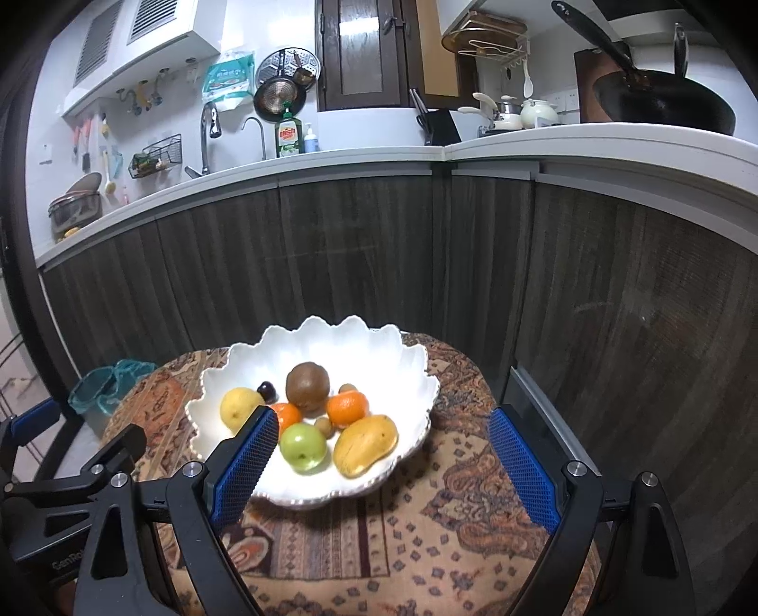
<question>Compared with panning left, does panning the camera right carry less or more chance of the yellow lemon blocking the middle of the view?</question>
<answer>Less.</answer>
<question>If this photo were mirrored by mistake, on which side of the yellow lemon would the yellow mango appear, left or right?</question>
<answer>Left.</answer>
